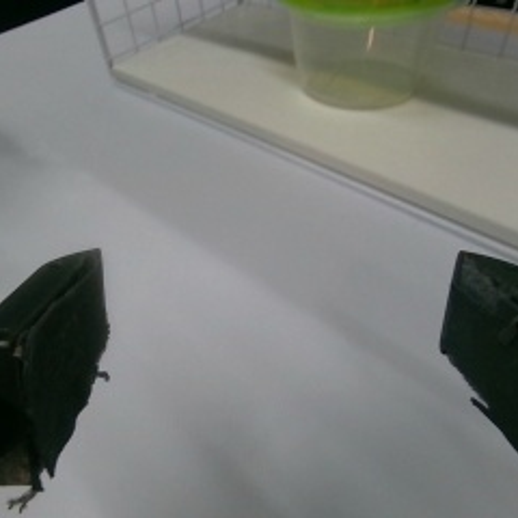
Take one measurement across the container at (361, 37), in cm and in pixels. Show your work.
True span ≈ 7.3 cm
Opposite edges: (294, 55), (424, 55)
Apparent span = 424 - 294 = 130 px
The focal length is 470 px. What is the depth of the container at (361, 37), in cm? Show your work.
Distance from the camera = focal length * true span / apparent span = 470 * 7.3 / 130 = 26.4 cm
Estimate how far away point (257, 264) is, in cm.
22.7
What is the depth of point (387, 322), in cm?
19.5
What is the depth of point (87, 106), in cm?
36.1
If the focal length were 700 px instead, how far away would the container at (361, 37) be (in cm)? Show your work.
Distance from the camera = focal length * true span / apparent span = 700 * 7.3 / 130 = 39.3 cm
